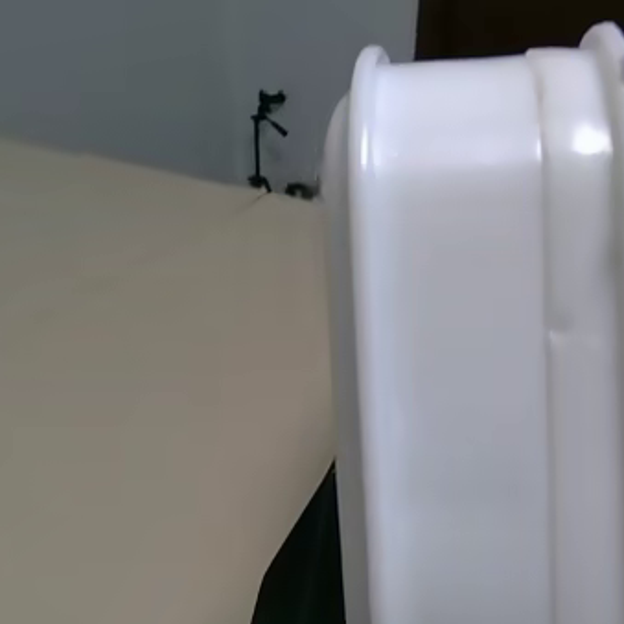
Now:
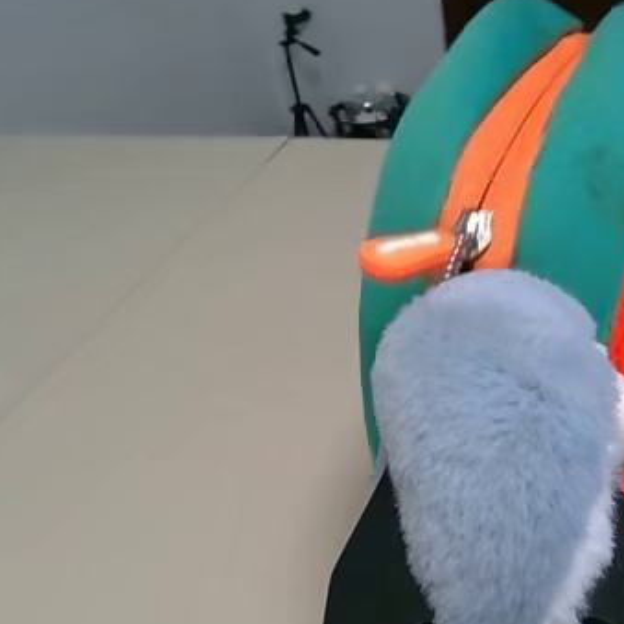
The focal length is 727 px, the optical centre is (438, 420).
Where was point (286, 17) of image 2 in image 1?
[262, 95]
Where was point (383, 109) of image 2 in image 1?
hidden
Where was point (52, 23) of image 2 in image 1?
[40, 39]
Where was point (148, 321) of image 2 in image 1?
[133, 300]
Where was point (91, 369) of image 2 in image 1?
[70, 329]
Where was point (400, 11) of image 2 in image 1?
hidden
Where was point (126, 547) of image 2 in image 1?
[97, 489]
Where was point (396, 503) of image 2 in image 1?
on the gripper
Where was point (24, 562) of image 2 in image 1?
out of view
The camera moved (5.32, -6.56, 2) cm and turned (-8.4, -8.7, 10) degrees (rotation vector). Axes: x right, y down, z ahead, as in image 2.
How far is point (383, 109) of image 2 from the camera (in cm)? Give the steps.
Same point in image 1: hidden, so can't triangulate
Depth ≈ 268.9 cm
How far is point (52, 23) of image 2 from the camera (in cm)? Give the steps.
Same point in image 1: (40, 39)
Lens distortion: too large to triangulate
Depth ≈ 169.9 cm
